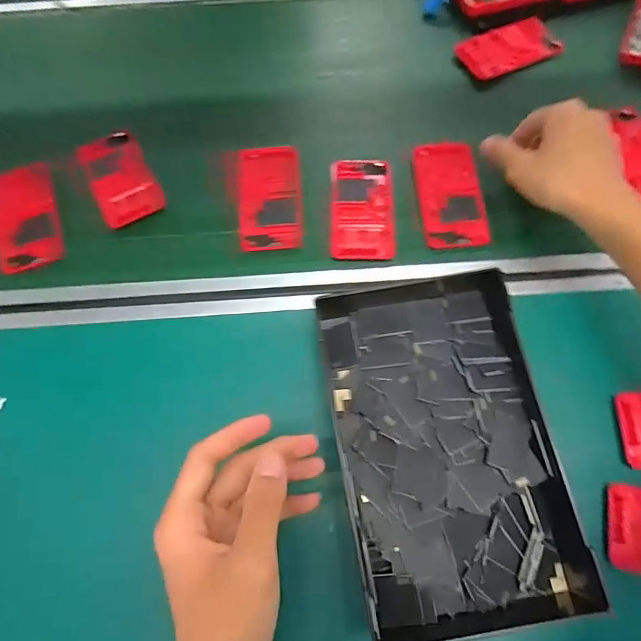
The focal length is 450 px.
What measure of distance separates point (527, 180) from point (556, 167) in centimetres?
2.5

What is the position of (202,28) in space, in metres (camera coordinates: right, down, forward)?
(-0.180, -0.445, 0.691)

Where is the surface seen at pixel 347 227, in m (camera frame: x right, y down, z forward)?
(0.027, -0.094, 0.458)

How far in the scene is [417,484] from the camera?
1.116 feet

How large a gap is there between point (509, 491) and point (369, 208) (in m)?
0.286

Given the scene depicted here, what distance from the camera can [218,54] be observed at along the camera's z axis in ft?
2.347

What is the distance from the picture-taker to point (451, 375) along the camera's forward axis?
372 mm

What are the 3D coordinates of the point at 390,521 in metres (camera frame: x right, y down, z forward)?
(0.051, 0.147, 0.332)

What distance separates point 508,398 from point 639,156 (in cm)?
33.7

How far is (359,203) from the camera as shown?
458mm

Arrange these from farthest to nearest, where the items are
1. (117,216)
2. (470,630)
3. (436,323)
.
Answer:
(117,216) → (436,323) → (470,630)

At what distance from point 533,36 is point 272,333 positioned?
1.736 ft

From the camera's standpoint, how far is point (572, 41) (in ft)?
1.786

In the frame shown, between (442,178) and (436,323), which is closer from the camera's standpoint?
(436,323)

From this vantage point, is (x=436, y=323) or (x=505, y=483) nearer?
(x=505, y=483)

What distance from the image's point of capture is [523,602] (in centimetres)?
33.5

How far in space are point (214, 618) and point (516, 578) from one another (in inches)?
8.62

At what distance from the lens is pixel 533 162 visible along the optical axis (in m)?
0.395

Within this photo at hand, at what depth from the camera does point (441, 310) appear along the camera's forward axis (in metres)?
0.403

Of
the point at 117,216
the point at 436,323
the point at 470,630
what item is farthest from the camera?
the point at 117,216

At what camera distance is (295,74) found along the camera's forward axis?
2.412ft

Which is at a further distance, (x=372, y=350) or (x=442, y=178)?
(x=442, y=178)

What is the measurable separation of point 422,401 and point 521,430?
79mm
